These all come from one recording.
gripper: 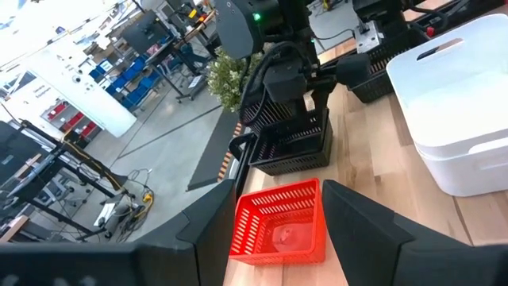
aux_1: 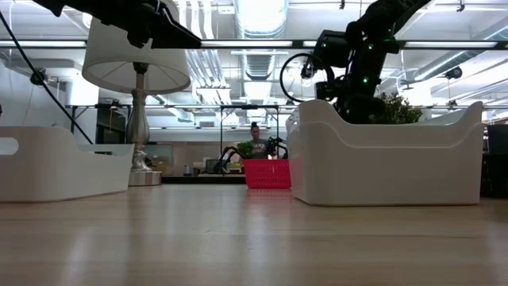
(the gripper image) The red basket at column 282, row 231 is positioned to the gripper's right.
